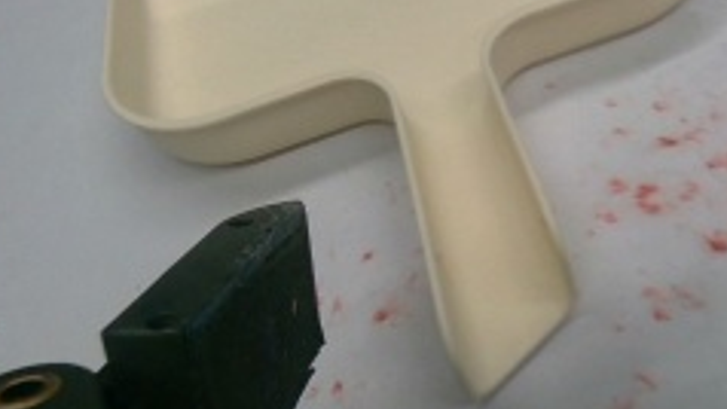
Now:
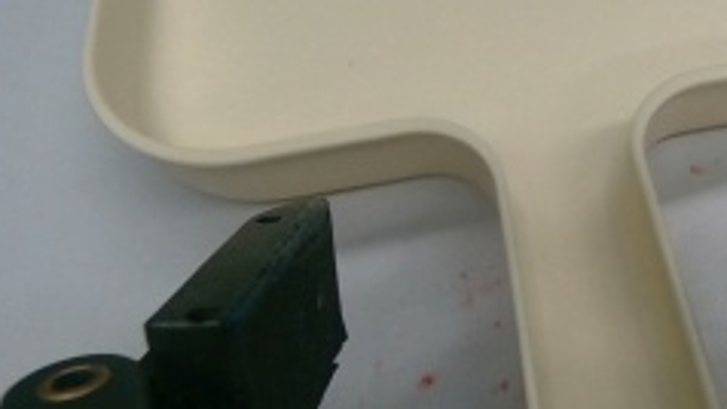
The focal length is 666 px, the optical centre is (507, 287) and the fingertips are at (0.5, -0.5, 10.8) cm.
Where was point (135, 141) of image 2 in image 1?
[137, 121]
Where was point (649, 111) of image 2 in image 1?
[495, 37]
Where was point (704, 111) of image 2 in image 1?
[547, 40]
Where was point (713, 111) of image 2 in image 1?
[554, 39]
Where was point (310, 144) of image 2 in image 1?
[261, 100]
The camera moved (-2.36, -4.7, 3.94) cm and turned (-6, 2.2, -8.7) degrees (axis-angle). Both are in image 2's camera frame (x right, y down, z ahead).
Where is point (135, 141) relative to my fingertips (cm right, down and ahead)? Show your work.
Match in image 1: (137, 121)
Lens distortion: small
Corrected for the turn = (137, 121) rotated by (6, -2.2, 8.7) degrees = (125, -20)
Shift in y = -20 - 141 = -161 px
Pixels from centre = -20 - 287 = -307 px
Depth = (focal length * move down - pixels from centre * move ahead) / shift = (666 * (-4.7) - (-307) * 3.94) / (-161) = (-3130.2 - (-1209.58)) / (-161) = -1920.62 / (-161) = 11.9 cm
Right of the camera = (x - centre x) * depth / focal length = (135 - 507) * 11.9 / 666 = -6.6 cm
Down from the camera = (y - centre y) * depth / focal length = (141 - 287) * 11.9 / 666 = -2.6 cm
Offset = (right, down, depth) - fingertips = (-6.6, -2.6, 11.9) - (0.5, -0.5, 10.8) = (-7.1, -2.1, 1.1) cm
Would the fingertips close on that exact spot? no
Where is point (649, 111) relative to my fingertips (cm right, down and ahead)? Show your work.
Match in image 1: (495, 37)
Lens distortion: small
Corrected for the turn = (495, 37) rotated by (6, -2.2, 8.7) degrees = (514, -47)
Shift in y = -47 - 111 = -158 px
Pixels from centre = -47 - 287 = -334 px
Depth = (focal length * move down - pixels from centre * move ahead) / shift = (666 * (-4.7) - (-334) * 3.94) / (-158) = (-3130.2 - (-1315.96)) / (-158) = -1814.24 / (-158) = 11.5 cm
Right of the camera = (x - centre x) * depth / focal length = (649 - 507) * 11.5 / 666 = 2.5 cm
Down from the camera = (y - centre y) * depth / focal length = (111 - 287) * 11.5 / 666 = -3.0 cm
Offset = (right, down, depth) - fingertips = (2.5, -3.0, 11.5) - (0.5, -0.5, 10.8) = (2.0, -2.5, 0.7) cm
Would the fingertips close on that exact spot? no
